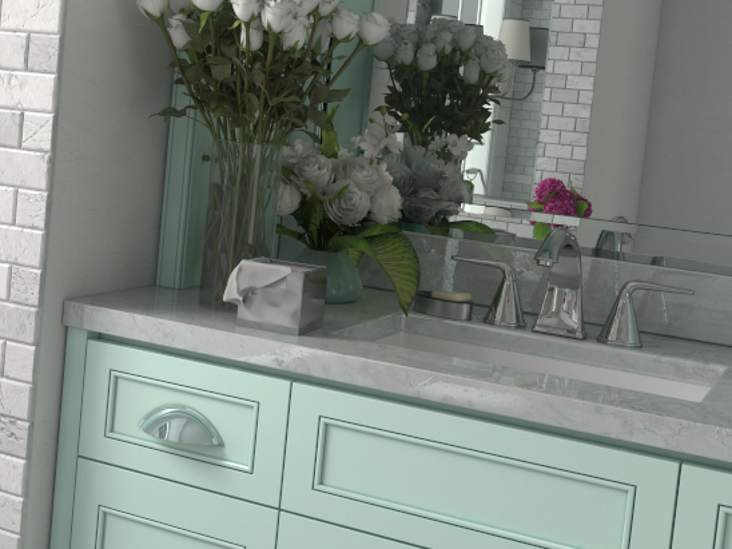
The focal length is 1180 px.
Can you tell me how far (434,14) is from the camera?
8.25 feet

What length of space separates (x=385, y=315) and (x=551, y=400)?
58cm

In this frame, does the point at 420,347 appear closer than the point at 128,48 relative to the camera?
No

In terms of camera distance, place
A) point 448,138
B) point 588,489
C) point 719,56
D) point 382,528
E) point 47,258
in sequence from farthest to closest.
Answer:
point 448,138
point 719,56
point 47,258
point 382,528
point 588,489

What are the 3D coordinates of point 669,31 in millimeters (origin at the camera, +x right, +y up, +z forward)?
(590, 475, 2335)

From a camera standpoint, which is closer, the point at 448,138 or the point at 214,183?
the point at 214,183

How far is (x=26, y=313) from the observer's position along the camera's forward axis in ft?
6.60

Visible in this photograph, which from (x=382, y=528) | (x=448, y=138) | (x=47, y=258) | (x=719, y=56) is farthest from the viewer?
(x=448, y=138)

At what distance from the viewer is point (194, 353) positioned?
2.02 meters

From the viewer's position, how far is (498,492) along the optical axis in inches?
70.7

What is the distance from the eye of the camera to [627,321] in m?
2.21

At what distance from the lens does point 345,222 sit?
2.27 m

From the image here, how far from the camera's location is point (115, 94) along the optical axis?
6.94 ft

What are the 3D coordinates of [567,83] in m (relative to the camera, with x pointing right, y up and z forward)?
(0.41, 0.39, 2.42)

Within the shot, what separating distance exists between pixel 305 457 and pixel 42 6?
87 centimetres

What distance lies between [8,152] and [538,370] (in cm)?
104

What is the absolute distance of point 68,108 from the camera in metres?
1.99

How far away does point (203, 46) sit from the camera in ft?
6.65

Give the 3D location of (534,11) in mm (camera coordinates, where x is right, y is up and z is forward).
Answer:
(345, 540, 2431)

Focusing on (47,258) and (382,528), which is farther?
(47,258)

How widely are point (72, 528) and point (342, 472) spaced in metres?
0.55

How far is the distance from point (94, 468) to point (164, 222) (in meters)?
0.51

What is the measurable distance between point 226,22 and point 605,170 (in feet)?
2.76
